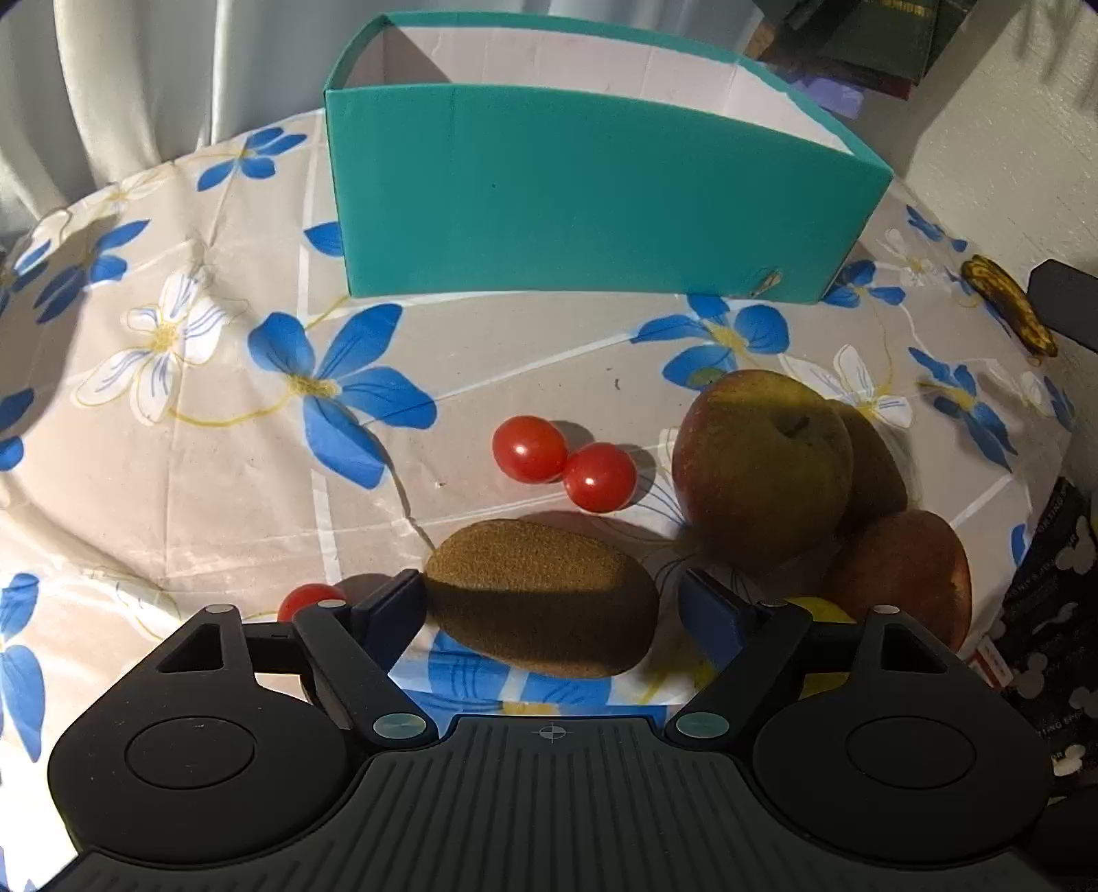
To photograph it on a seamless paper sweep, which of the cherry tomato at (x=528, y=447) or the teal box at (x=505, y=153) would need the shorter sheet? the cherry tomato
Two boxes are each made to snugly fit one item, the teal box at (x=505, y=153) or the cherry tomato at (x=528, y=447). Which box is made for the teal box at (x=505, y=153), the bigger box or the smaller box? the bigger box
